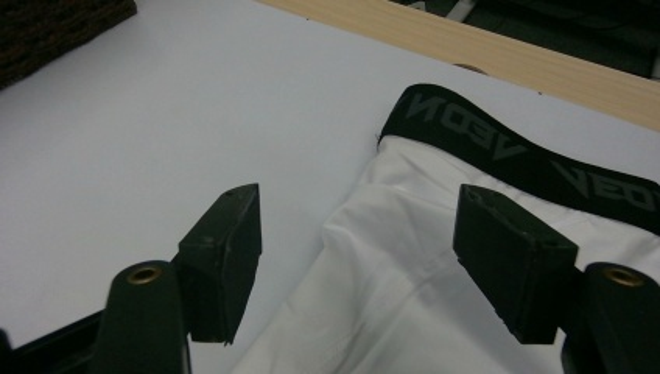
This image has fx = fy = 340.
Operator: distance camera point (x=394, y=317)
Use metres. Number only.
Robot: 0.167
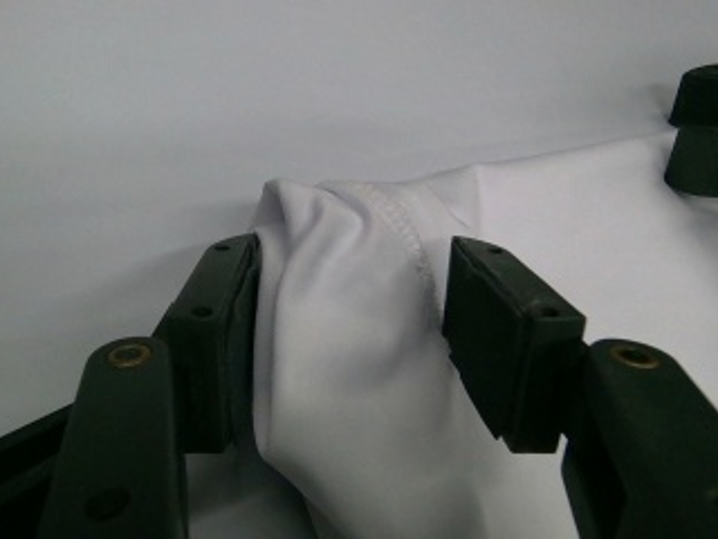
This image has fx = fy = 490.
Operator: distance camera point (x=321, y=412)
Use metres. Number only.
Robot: 0.085
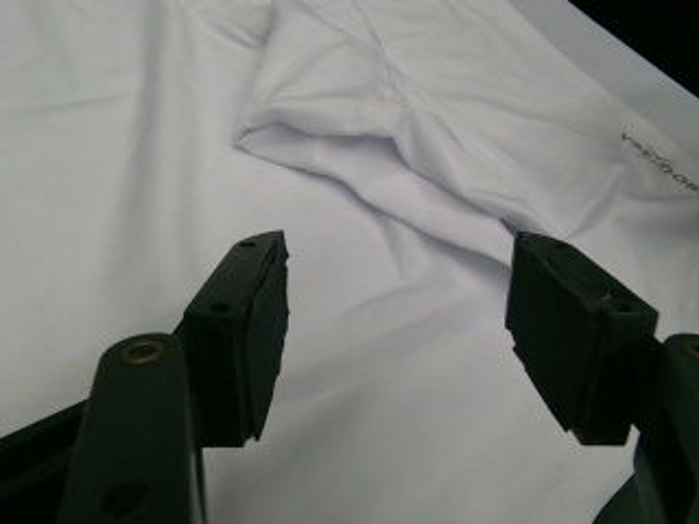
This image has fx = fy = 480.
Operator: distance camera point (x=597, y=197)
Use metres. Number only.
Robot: 0.250
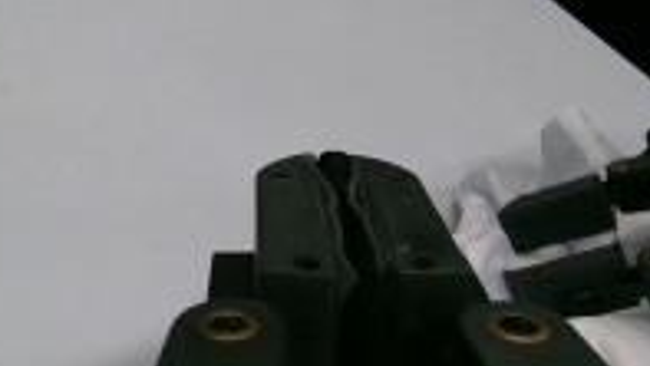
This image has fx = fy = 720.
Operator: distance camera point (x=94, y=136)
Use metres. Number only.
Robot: 0.282
